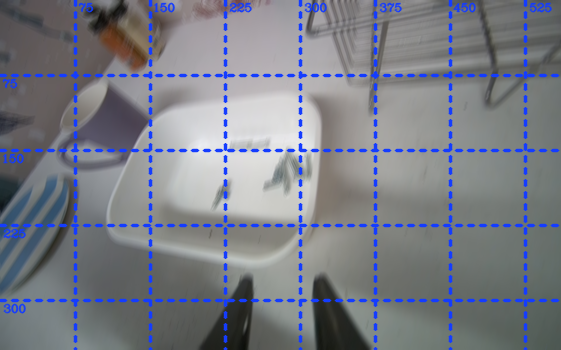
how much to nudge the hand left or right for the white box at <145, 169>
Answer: left by 0.185 metres
